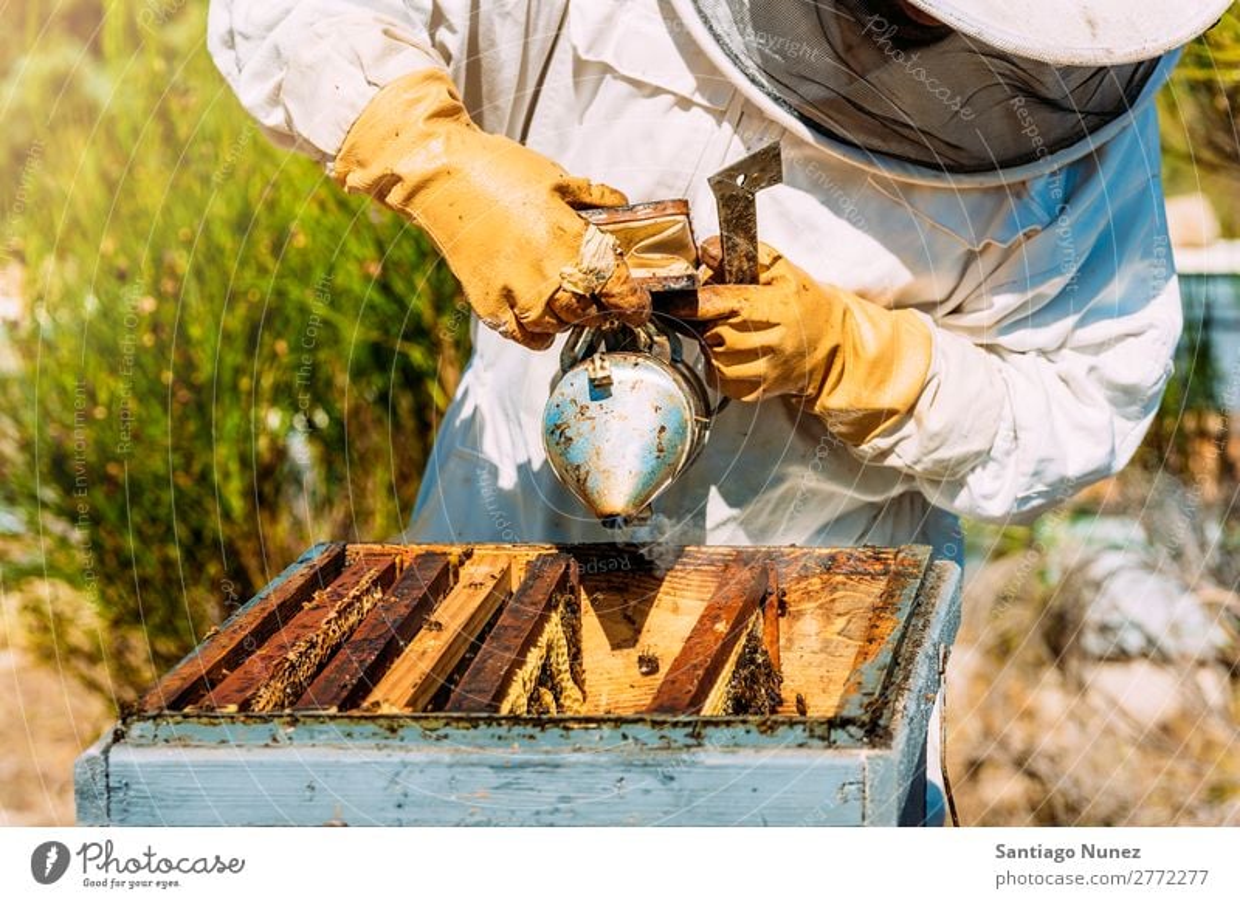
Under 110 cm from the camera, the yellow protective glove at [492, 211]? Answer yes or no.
No
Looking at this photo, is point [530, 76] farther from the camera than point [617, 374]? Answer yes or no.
Yes
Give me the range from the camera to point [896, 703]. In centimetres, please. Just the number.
130
